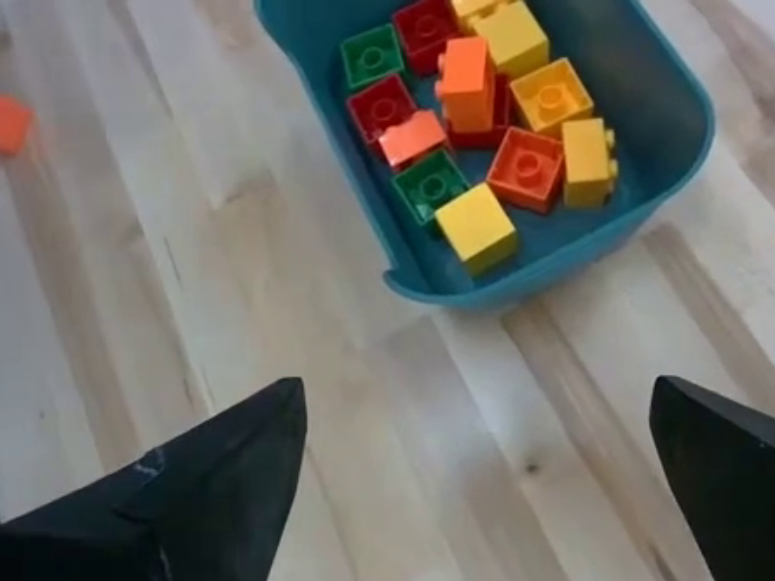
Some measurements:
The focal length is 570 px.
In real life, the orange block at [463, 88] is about 4.3cm long.
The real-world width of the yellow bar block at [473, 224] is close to 2.9cm.
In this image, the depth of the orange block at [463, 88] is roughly 26.5cm.
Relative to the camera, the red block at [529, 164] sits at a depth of 29.1cm.
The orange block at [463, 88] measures 2.7cm across.
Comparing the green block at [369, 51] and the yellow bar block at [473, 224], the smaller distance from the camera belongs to the yellow bar block.
